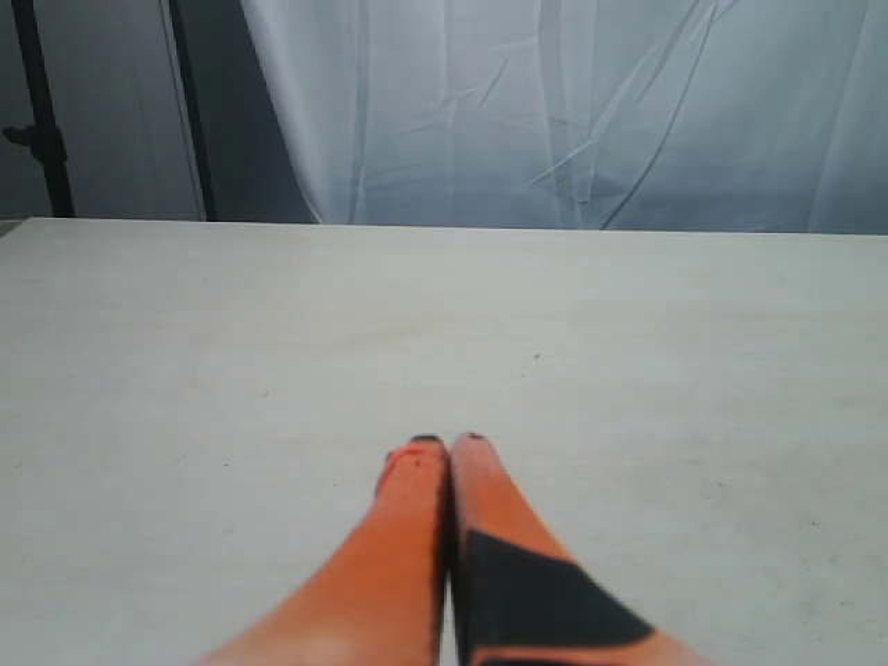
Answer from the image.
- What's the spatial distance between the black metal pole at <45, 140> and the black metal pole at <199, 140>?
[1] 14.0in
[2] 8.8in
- [1] 14.0in
